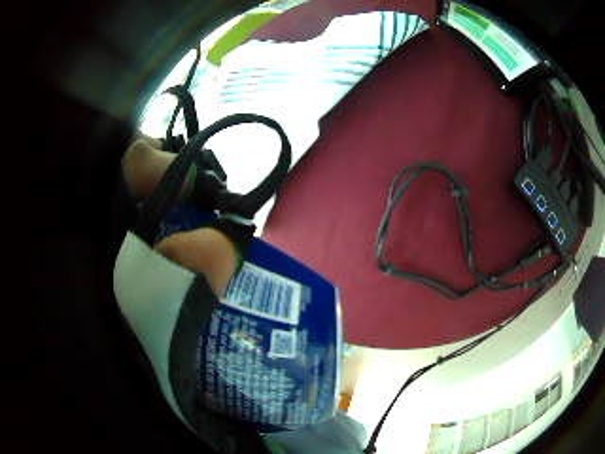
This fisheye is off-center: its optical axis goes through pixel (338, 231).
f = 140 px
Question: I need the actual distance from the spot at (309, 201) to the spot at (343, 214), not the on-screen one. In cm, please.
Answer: 4.6 centimeters

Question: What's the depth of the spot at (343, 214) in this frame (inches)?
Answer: Close to 6.3 inches.

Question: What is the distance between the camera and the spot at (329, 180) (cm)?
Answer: 15.0 centimeters, roughly.

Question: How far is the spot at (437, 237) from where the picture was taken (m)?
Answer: Roughly 0.127 meters from the viewpoint.

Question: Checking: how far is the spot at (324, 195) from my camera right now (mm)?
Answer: Close to 160 millimeters.

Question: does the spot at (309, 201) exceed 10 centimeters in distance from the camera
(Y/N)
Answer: Y

